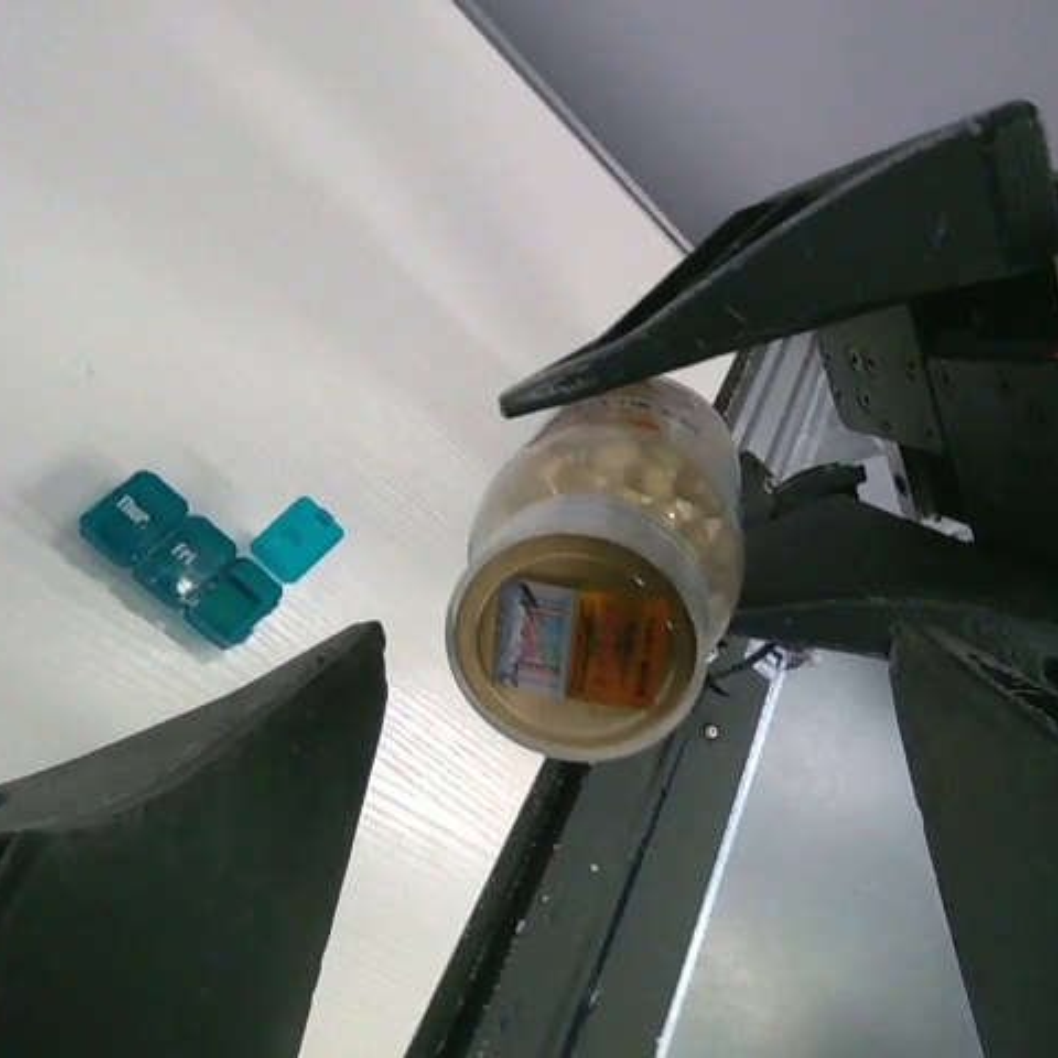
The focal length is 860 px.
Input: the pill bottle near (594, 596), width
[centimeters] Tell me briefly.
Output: The width across the pill bottle near (594, 596) works out to 4.8 cm.
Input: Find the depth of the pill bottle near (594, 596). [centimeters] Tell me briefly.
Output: From the viewpoint of this photo, the pill bottle near (594, 596) is 12.8 cm away.
